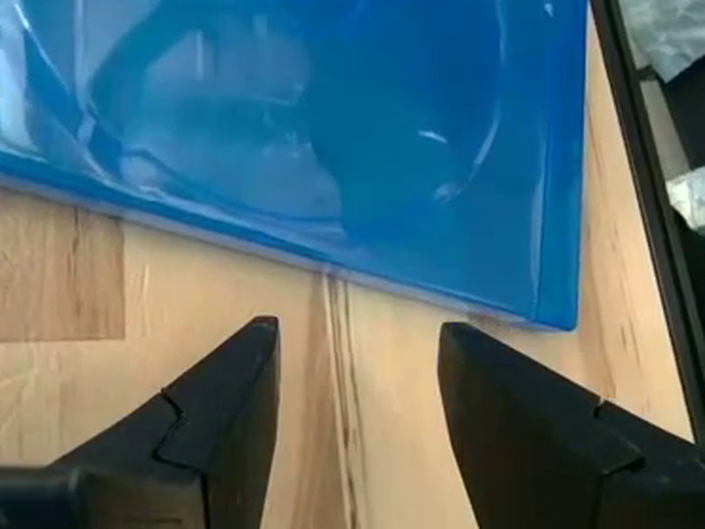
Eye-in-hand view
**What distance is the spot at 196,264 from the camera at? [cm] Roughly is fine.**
approximately 12 cm

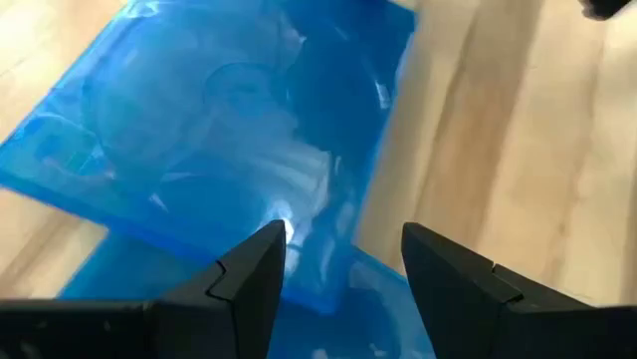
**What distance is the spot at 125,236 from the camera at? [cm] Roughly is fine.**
approximately 14 cm

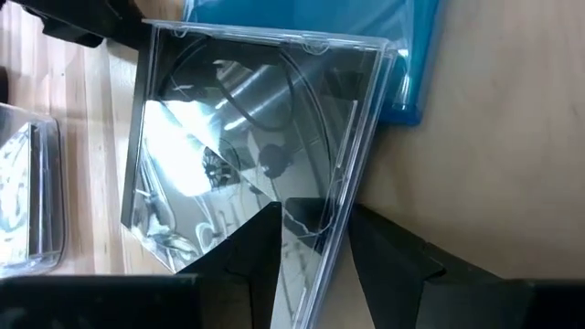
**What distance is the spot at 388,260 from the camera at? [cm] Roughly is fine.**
approximately 8 cm

